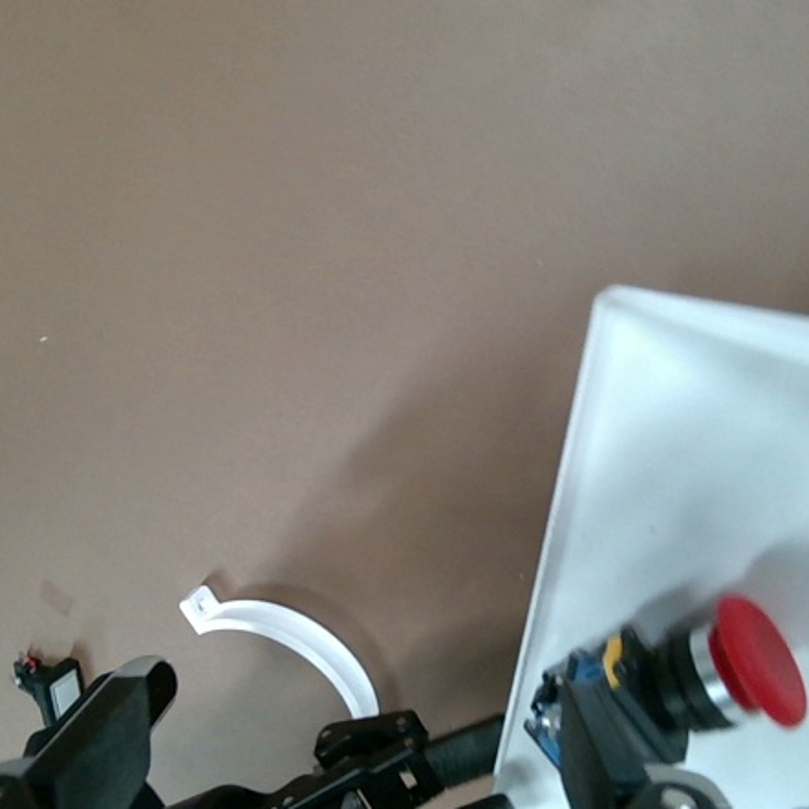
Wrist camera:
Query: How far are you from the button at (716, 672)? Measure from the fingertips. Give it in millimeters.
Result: 106 millimetres
